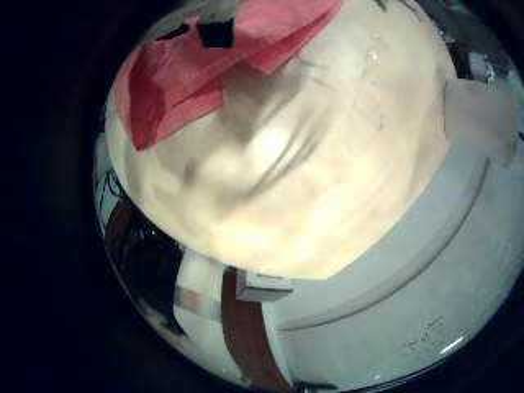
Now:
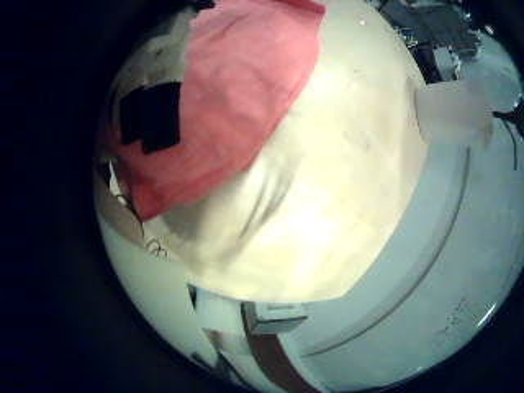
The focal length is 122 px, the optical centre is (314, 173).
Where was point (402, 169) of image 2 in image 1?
[416, 161]
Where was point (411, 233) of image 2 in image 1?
[411, 232]
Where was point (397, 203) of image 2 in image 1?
[403, 197]
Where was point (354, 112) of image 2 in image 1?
[372, 82]
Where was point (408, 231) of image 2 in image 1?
[408, 229]
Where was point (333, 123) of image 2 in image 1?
[344, 89]
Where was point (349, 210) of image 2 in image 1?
[349, 190]
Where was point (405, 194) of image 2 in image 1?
[414, 189]
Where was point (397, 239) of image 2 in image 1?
[395, 235]
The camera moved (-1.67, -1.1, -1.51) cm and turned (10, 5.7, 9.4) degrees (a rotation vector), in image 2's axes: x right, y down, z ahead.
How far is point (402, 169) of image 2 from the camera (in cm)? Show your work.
Same point in image 1: (416, 161)
Lens distortion: too large to triangulate
Estimated depth ~ 24.6 cm
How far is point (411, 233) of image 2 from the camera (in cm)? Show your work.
Same point in image 1: (411, 232)
Lens distortion: too large to triangulate
Estimated depth ~ 54.3 cm
